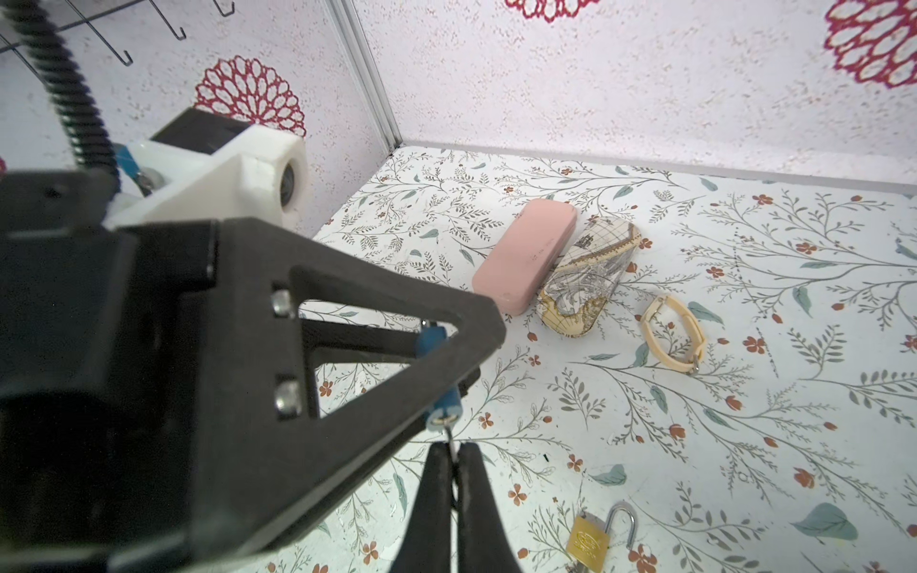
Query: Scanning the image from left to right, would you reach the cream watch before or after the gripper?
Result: After
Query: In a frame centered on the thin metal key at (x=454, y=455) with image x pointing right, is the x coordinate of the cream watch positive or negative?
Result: Positive
